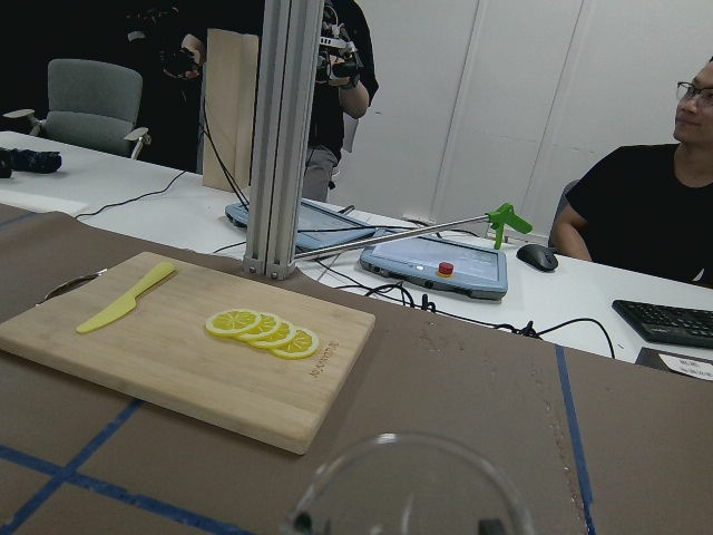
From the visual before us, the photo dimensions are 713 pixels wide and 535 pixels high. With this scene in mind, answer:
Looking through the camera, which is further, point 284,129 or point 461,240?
point 461,240

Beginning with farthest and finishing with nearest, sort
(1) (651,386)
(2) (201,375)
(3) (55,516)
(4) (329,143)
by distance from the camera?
1. (4) (329,143)
2. (1) (651,386)
3. (2) (201,375)
4. (3) (55,516)

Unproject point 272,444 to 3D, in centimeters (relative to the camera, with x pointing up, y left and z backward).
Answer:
(-15.1, 7.2, -43.5)

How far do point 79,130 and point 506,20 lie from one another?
2.04 m

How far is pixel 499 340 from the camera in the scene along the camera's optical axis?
661 millimetres

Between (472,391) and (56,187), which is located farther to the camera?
(56,187)

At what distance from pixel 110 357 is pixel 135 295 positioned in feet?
0.37

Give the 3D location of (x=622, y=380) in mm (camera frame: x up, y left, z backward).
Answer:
(-138, -319, -620)

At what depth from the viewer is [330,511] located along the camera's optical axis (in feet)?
1.27

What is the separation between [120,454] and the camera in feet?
1.33

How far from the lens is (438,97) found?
242.0 cm

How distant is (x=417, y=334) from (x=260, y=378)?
0.747 ft

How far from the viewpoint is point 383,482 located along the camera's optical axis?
43.3 centimetres

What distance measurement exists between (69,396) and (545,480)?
42.4cm

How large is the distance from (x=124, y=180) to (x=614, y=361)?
3.986ft

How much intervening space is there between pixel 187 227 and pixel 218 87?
409 millimetres

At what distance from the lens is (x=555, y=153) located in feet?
7.85

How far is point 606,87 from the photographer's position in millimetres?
2246

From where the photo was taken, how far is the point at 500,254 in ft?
3.79

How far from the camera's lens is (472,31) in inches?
89.93

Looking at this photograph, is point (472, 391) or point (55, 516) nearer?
point (55, 516)

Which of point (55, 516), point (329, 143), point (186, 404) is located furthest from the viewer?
point (329, 143)

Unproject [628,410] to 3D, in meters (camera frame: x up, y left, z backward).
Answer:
(-0.159, -0.297, -0.565)
